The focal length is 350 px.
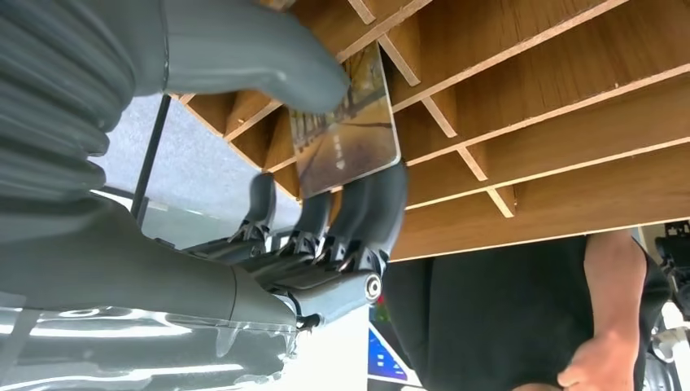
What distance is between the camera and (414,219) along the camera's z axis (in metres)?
0.182

